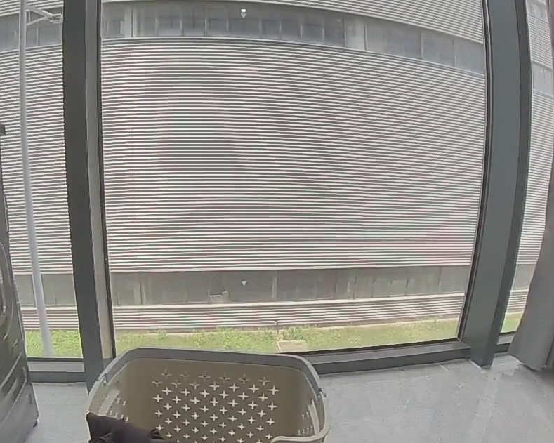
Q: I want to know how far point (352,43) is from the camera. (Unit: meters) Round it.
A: 1.22 meters.
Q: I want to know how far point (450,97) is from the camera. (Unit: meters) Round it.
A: 1.36 meters.
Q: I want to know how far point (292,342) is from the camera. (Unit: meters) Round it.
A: 1.33 meters.
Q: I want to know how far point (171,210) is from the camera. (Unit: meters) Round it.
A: 1.14 meters.
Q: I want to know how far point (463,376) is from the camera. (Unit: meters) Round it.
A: 1.32 meters.
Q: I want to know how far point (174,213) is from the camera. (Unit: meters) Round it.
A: 1.14 meters.
